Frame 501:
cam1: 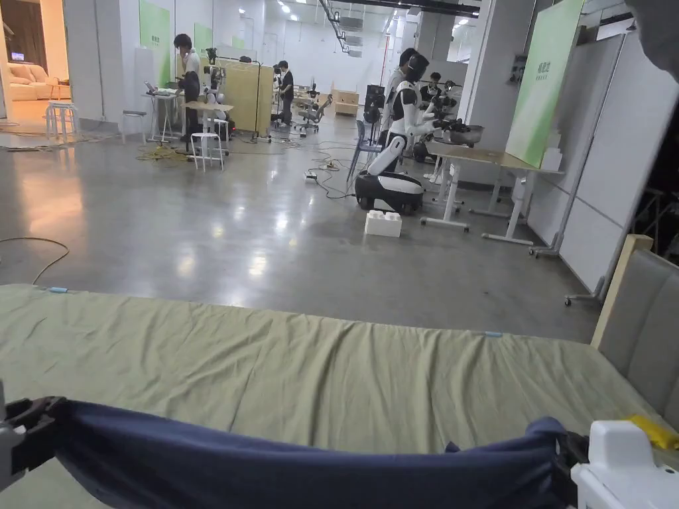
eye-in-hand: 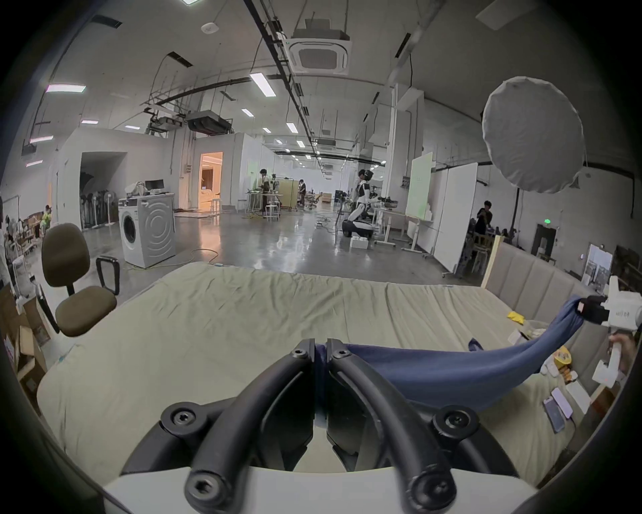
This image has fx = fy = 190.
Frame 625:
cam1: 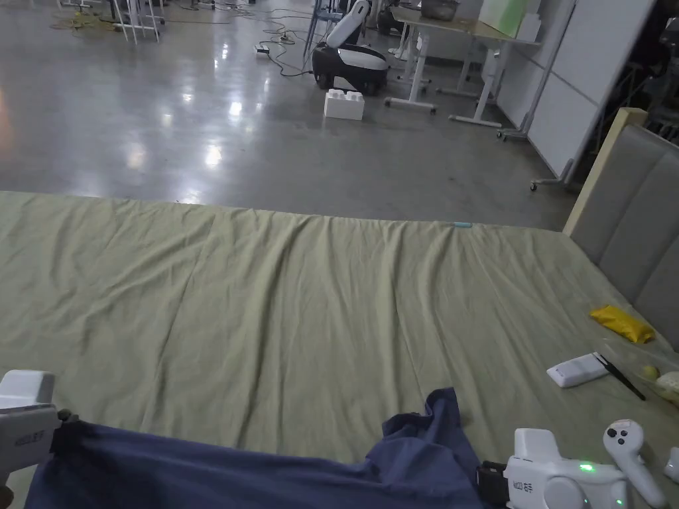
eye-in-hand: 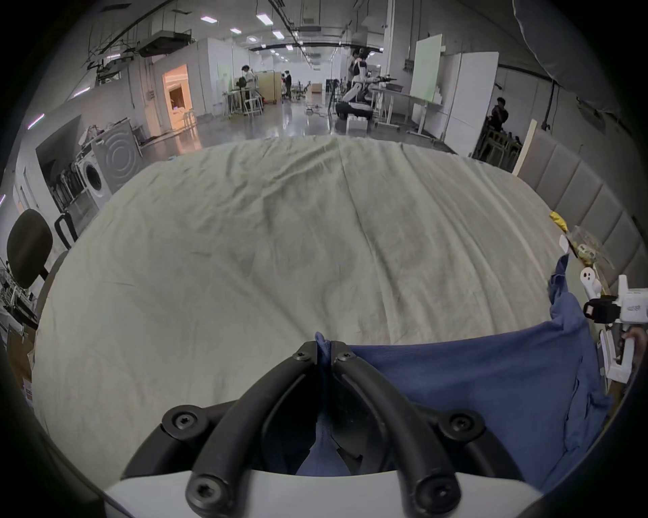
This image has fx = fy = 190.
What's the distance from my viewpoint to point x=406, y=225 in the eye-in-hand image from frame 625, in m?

0.30 meters

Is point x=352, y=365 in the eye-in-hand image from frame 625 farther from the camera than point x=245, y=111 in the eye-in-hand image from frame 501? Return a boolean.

False

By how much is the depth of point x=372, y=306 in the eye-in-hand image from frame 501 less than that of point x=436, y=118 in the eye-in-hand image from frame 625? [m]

1.71 meters

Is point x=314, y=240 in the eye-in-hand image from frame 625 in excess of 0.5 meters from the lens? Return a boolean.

False

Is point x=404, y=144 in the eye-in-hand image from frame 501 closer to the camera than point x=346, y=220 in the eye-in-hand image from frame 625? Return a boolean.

False

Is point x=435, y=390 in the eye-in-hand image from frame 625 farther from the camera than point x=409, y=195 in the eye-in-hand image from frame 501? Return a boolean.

False

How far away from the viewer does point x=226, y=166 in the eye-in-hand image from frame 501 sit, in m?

5.95 meters

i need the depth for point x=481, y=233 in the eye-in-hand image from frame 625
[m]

0.31 meters

